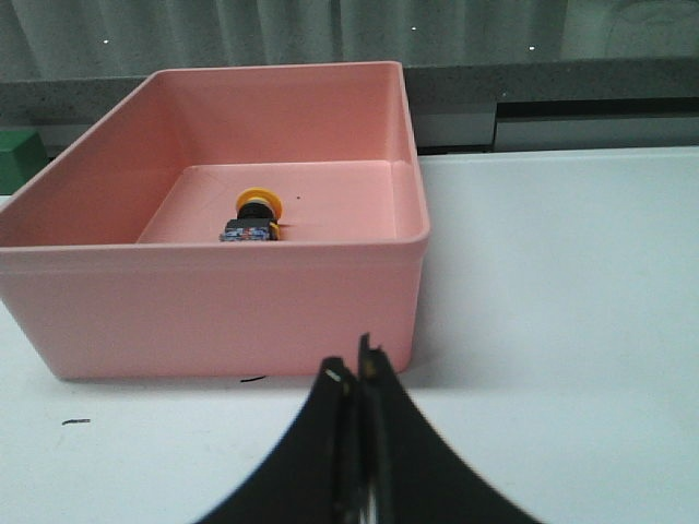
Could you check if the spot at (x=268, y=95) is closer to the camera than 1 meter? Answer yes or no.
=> yes
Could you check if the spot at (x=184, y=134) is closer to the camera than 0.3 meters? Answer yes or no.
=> no
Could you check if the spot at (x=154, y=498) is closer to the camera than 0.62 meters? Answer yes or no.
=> yes
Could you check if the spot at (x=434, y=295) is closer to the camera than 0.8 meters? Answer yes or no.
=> yes
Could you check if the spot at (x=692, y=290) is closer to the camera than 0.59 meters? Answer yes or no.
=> yes
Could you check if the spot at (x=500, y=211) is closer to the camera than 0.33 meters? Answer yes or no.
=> no
